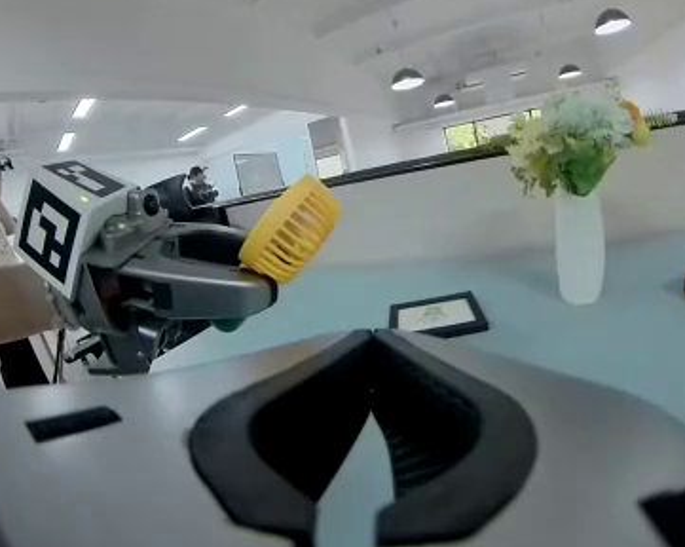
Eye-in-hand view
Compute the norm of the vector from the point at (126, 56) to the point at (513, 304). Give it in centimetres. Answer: 365.9 centimetres
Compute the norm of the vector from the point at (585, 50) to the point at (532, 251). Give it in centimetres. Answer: 611.2 centimetres
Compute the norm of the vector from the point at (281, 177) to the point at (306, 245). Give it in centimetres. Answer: 549.1 centimetres
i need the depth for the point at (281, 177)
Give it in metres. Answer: 5.240 metres
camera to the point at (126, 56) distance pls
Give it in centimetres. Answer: 201.1 centimetres
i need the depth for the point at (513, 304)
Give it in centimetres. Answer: 44.3 centimetres
